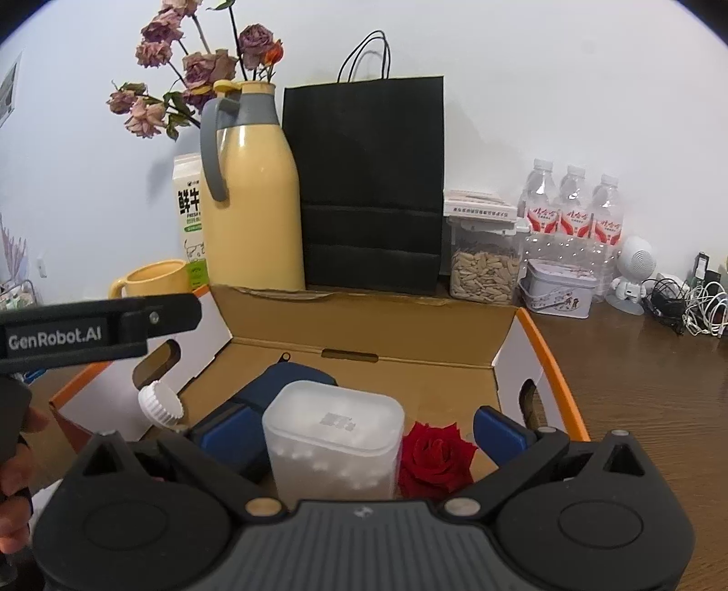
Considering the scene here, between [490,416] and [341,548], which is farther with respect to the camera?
[490,416]

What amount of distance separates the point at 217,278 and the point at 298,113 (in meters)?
0.283

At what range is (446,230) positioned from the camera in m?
0.487

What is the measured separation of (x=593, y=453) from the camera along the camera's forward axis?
0.241ft

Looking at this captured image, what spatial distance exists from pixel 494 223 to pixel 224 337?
0.362m

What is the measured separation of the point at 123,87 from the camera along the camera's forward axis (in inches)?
15.22

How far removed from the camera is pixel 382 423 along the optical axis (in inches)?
5.85

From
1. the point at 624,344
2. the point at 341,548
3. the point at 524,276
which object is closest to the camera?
the point at 341,548

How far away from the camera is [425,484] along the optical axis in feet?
0.605

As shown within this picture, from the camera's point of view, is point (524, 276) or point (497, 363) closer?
point (497, 363)

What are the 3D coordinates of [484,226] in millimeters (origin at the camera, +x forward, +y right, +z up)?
(412, 157, 134)

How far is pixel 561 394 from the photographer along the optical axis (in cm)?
18.1

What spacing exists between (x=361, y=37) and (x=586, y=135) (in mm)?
431

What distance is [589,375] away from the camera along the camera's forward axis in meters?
0.314

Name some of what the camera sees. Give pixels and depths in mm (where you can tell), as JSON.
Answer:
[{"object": "white ribbed cap", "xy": [160, 402], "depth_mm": 229}, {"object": "open cardboard box", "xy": [505, 336], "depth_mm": 308}, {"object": "dark blue pouch", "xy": [275, 379]}]

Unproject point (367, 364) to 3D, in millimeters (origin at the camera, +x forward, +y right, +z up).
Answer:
(336, 2, -37)

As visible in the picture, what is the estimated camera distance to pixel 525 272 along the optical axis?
49.1cm

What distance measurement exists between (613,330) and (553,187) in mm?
249
